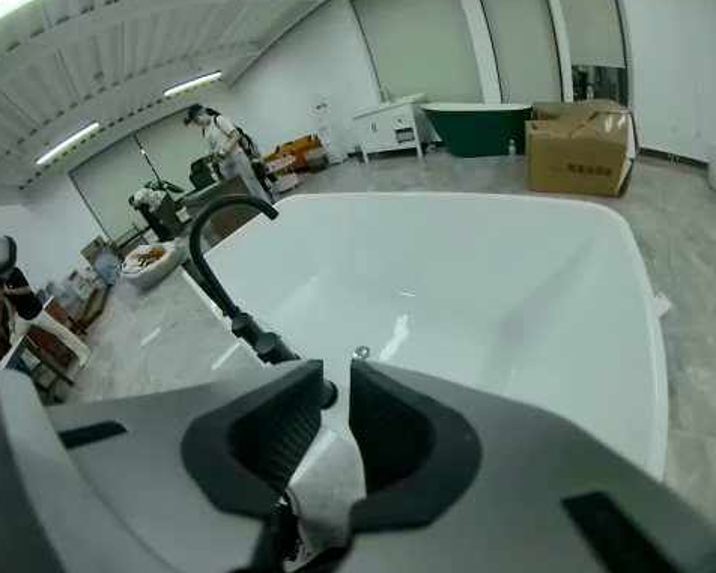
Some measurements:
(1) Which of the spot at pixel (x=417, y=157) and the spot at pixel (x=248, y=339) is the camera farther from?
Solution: Of the pair the spot at pixel (x=417, y=157) and the spot at pixel (x=248, y=339), the one farther out is the spot at pixel (x=417, y=157).
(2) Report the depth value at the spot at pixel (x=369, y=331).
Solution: The spot at pixel (x=369, y=331) appears at a camera distance of 101 cm.
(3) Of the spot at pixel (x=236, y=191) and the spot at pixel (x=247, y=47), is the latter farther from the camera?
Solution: yes
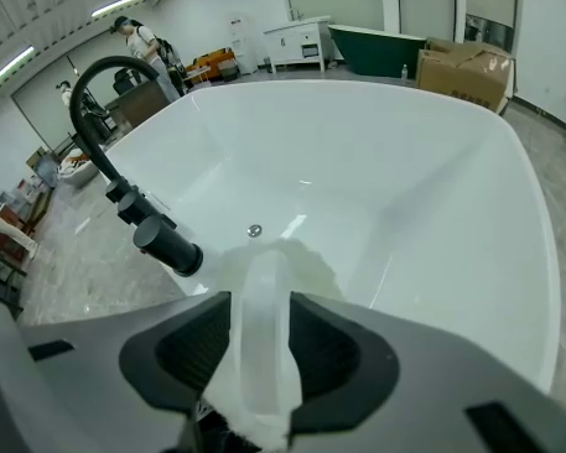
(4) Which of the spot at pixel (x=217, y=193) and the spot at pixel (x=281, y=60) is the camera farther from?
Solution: Of the pair the spot at pixel (x=217, y=193) and the spot at pixel (x=281, y=60), the one farther out is the spot at pixel (x=281, y=60).
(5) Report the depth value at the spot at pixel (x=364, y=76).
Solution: The spot at pixel (x=364, y=76) appears at a camera distance of 191 cm.
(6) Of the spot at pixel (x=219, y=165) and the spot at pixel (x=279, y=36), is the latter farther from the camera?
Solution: yes
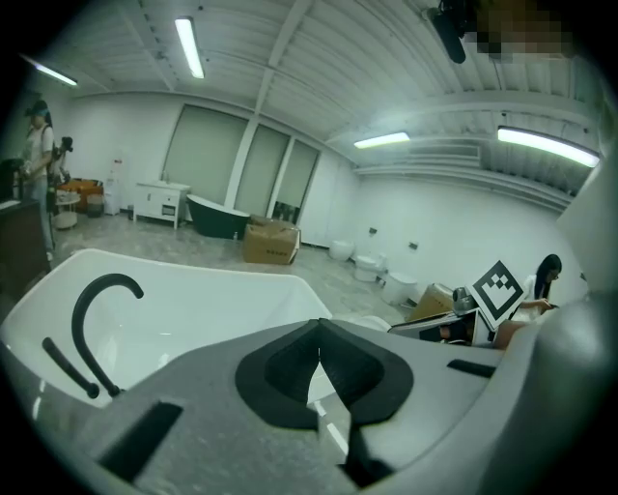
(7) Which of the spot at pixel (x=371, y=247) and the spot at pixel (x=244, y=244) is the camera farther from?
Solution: Of the pair the spot at pixel (x=371, y=247) and the spot at pixel (x=244, y=244), the one farther out is the spot at pixel (x=371, y=247).
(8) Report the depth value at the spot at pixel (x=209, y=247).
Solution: The spot at pixel (x=209, y=247) appears at a camera distance of 204 cm.
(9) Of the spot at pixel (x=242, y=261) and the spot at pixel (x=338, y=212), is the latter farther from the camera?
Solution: yes
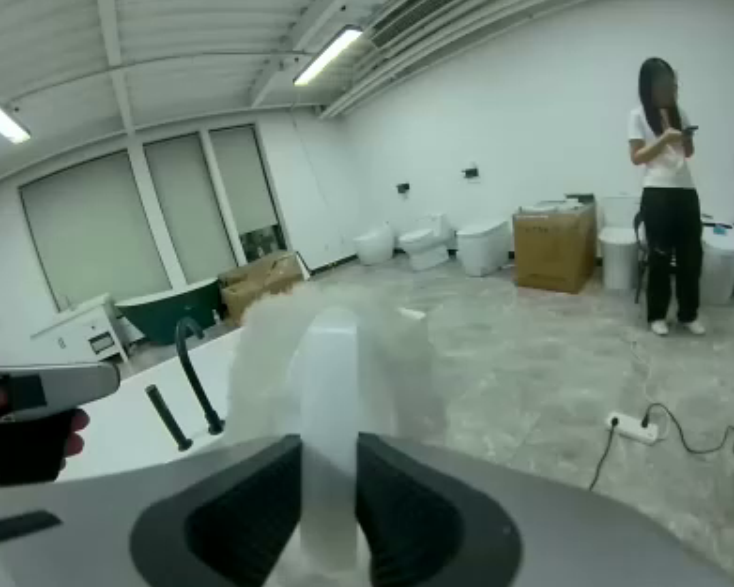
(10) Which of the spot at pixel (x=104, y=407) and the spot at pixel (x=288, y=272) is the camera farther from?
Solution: Of the pair the spot at pixel (x=104, y=407) and the spot at pixel (x=288, y=272), the one farther out is the spot at pixel (x=288, y=272).
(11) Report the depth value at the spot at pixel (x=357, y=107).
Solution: The spot at pixel (x=357, y=107) appears at a camera distance of 411 cm.
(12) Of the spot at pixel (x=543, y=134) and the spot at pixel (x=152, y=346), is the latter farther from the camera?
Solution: yes
